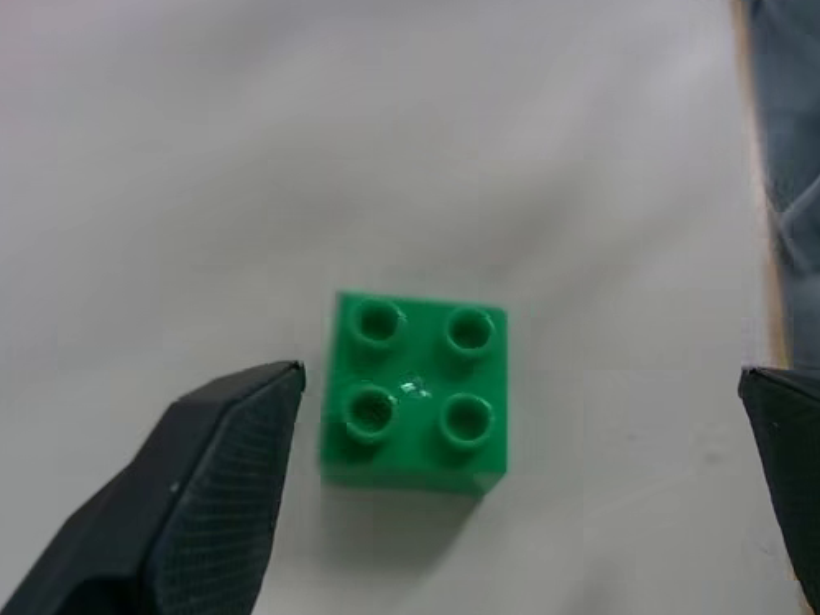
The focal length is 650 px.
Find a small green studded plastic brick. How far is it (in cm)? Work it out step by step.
Pixel: (414, 416)
Opposite edges: (411, 488), (423, 300)
Size in the image = √((423 - 411)² + (488 - 300)²) = 188 px
Physical size ≈ 3.4 cm
Distance from the camera = focal length · physical size / size in the image = 650 · 3.4 / 188 = 11.8 cm
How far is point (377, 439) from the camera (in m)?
0.108
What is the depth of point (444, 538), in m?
0.117
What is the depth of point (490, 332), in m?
0.117
